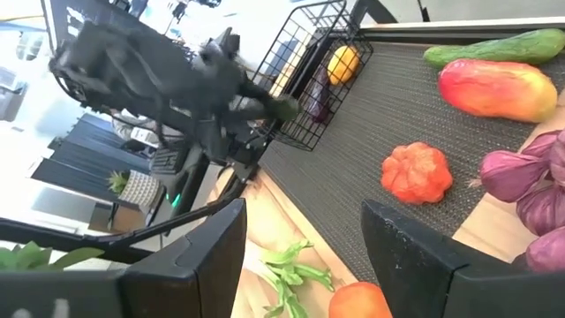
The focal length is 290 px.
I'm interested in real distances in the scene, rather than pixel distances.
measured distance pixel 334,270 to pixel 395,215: 383 mm
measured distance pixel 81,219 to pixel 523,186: 5722 mm
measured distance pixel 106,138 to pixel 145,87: 4744 mm
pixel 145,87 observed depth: 299 mm
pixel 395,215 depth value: 89 mm
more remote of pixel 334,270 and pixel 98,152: pixel 98,152
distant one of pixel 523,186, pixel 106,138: pixel 106,138
